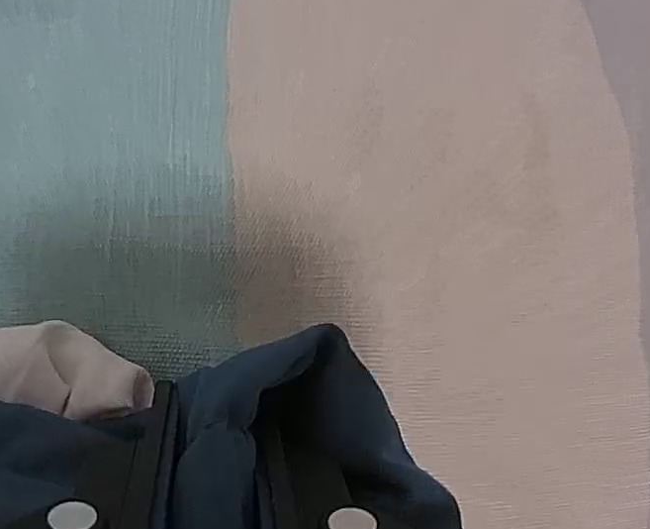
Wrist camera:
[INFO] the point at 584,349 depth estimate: 159 mm
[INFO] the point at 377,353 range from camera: 143 mm
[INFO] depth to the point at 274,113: 154 mm
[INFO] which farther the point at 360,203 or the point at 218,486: the point at 360,203
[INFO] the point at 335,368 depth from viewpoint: 105 mm
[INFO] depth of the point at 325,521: 77 mm
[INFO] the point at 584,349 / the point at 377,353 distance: 63 mm
